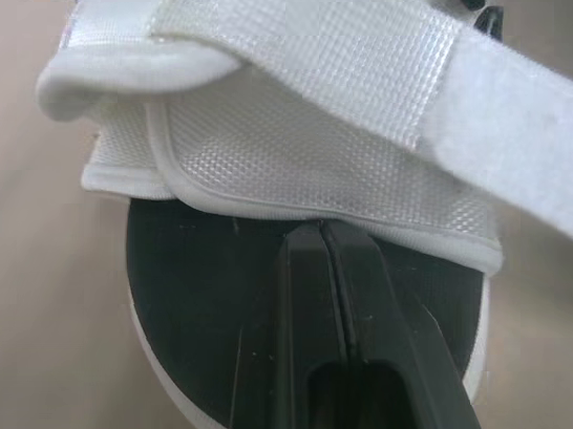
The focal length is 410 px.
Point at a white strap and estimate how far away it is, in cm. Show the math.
Position in the image: (386, 63)
Endpoints: (388, 138), (448, 17)
Span in pixels = √((448 - 388)² + (138 - 17)²) = 135 px
Real span ≈ 2.4 cm
Depth = focal length × real span / span in pixels = 410 × 2.4 / 135 = 7.3 cm
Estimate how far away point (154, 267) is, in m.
0.10
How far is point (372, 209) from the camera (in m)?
0.09
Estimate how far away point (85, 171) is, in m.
0.11
